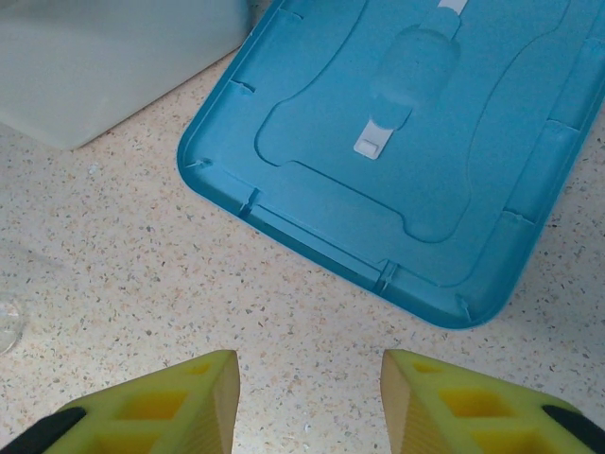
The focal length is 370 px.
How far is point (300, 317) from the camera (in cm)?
24.6
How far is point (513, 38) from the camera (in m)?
0.275
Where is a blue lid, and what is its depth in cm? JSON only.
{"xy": [425, 170], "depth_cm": 25.6}
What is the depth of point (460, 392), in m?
0.070
